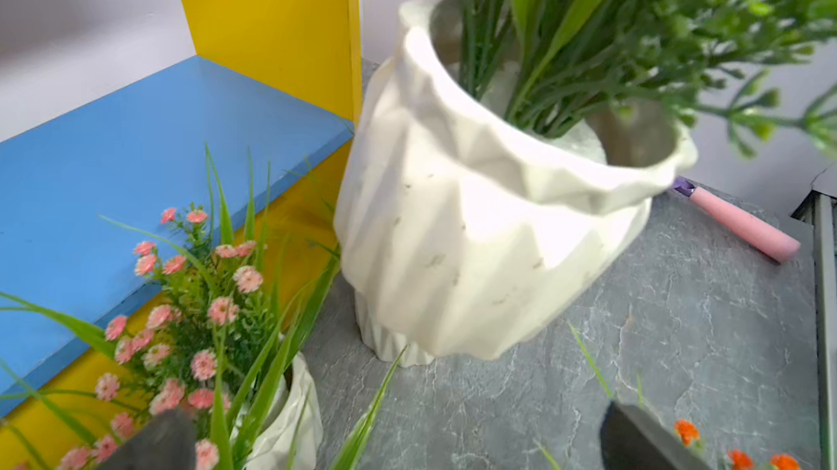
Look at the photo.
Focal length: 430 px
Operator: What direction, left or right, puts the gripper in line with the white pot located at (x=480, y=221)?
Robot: right
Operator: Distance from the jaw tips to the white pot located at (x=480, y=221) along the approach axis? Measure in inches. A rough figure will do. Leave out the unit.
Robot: 1
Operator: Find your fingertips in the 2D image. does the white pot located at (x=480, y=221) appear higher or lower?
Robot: higher
